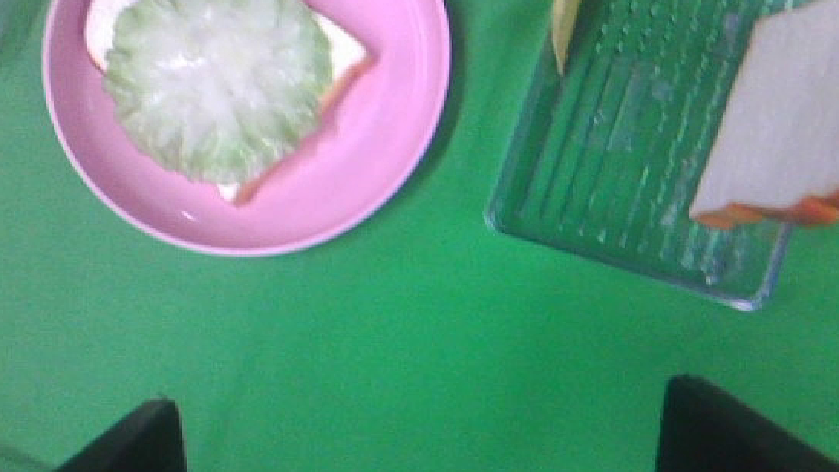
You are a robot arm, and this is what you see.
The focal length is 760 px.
Q: Estimate from the photo: is the bread slice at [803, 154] within 0.1 m of the gripper's fingertips in a straight line?
A: No.
Q: From the camera's view, to reach the bread slice, which way must the lettuce travel horizontally?
A: Right.
Q: Does the bread slice need to move down or up in the image so that it reaches the lettuce?
A: Up.
